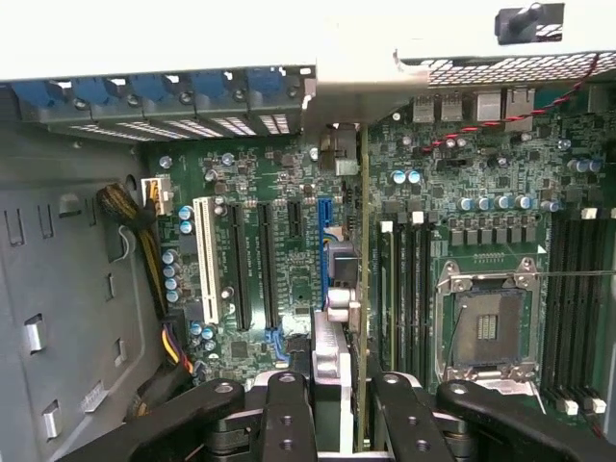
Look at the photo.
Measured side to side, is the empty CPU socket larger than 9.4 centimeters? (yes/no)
no

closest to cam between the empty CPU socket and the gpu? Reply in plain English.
The gpu is nearer the lens.

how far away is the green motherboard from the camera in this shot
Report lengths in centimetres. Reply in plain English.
26 centimeters.

